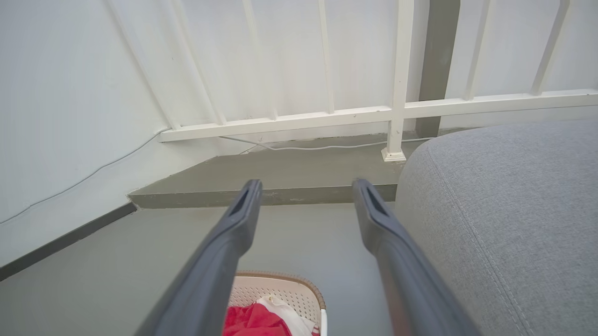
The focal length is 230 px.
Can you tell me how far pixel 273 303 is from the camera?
46.2 centimetres

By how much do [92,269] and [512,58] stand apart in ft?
4.650

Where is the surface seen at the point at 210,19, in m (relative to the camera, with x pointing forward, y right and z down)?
(0.751, -0.296, -0.494)

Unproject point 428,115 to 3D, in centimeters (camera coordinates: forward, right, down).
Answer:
(68.0, 39.1, -15.6)

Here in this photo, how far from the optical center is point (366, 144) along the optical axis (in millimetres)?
891

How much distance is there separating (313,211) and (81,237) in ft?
2.927

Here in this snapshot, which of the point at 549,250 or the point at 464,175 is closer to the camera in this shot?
the point at 549,250

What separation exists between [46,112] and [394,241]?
99.9 centimetres

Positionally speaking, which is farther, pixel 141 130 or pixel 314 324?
pixel 141 130

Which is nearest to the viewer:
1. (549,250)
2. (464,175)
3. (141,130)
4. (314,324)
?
(549,250)

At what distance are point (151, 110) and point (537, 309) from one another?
1025mm

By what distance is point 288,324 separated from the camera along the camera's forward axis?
1.470ft

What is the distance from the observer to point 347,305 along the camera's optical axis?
0.492 metres

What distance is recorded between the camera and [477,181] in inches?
11.47

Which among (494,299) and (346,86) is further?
(346,86)

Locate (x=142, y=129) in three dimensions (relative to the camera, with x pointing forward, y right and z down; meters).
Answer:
(0.825, -0.571, -0.139)

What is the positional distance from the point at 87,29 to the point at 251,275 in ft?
2.726

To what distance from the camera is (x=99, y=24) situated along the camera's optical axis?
645 millimetres

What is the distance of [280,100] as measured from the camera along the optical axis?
0.851 meters

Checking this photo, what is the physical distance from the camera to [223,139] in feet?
3.300

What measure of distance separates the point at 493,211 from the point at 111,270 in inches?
37.45

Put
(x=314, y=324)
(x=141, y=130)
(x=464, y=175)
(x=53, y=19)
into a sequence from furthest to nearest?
(x=141, y=130), (x=53, y=19), (x=314, y=324), (x=464, y=175)

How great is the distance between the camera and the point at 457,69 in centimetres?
76.1
